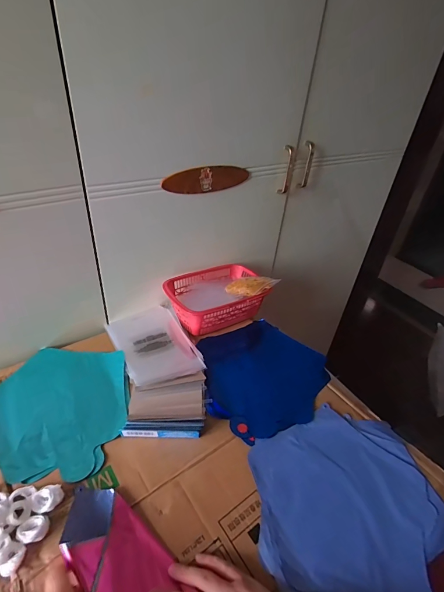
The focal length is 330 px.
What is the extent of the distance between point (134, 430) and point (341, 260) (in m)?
1.100

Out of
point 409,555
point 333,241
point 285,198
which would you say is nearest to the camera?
point 409,555

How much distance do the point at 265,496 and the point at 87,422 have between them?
283 mm

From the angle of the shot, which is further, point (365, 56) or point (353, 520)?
point (365, 56)

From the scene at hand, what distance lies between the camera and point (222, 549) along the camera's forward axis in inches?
15.41

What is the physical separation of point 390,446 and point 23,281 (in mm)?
714

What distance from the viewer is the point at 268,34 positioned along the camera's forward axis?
23.63 inches

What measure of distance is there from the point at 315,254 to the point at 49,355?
108.8 cm

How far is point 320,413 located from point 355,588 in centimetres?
22.6

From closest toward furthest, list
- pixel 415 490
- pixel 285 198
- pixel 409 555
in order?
pixel 409 555 < pixel 415 490 < pixel 285 198

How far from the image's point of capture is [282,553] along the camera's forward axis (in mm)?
392

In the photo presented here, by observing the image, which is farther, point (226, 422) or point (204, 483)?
point (226, 422)

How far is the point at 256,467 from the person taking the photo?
0.468 m

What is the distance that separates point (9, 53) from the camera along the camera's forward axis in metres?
0.595

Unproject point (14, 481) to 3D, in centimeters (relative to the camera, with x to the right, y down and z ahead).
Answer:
(-27.1, 24.3, 42.8)

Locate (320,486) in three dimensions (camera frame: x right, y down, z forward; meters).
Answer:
(0.139, 0.269, 0.462)

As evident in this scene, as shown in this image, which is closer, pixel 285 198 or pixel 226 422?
pixel 226 422

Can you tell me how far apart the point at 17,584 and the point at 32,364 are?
1.087 ft

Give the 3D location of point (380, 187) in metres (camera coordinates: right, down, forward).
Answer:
(0.530, -0.363, 1.091)

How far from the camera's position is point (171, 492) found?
0.433 metres

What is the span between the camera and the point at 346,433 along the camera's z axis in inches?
20.95

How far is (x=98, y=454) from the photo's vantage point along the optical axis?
465mm

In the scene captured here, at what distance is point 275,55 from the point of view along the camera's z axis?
2.040 feet
